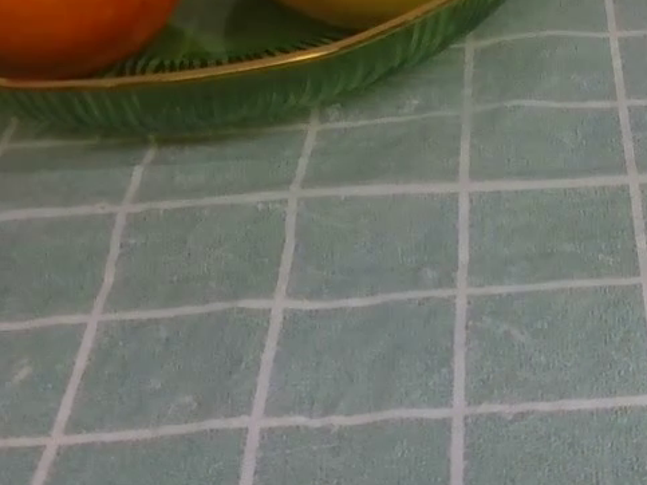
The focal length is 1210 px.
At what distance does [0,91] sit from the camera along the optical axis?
1.170ft

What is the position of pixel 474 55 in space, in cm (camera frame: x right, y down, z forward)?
(4.8, -6.0, 38.9)

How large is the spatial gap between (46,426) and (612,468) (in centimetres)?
13.4

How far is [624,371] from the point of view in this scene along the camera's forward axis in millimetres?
278

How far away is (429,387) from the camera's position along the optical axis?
28.6cm

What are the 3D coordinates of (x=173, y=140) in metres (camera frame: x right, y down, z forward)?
(-0.044, -0.031, 0.381)

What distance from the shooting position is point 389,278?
0.318 meters

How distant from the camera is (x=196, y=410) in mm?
296

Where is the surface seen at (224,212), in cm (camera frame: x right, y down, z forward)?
(-2.7, -0.8, 34.8)

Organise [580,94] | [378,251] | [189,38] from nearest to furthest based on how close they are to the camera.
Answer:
1. [378,251]
2. [580,94]
3. [189,38]

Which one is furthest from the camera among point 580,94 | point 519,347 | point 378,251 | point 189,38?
point 189,38

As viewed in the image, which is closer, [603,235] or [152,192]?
[603,235]

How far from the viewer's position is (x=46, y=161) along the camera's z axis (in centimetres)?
38.6

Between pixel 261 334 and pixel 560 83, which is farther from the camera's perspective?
pixel 560 83

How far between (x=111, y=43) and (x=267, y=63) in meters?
0.079

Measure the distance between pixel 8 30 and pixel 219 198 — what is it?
0.084m

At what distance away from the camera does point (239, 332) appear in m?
0.312

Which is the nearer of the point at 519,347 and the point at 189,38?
the point at 519,347

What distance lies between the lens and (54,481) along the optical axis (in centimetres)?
28.8

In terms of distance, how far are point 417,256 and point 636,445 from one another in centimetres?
8.6

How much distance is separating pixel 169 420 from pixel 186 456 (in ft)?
0.043

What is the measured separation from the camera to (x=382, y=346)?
30.0cm

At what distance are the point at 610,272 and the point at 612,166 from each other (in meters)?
0.043
